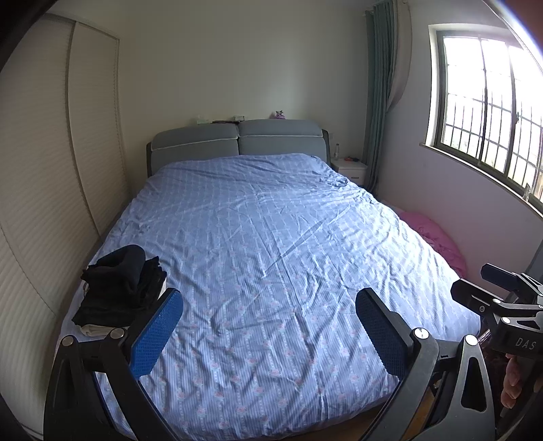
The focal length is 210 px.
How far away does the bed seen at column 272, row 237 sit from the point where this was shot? 0.92 meters.
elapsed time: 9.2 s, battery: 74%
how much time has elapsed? 9.2 s
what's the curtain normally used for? it's normally used to cover a window to block light or give privacy.
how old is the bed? i can't tell the bed's age from a photo.
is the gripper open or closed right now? the gripper is open.
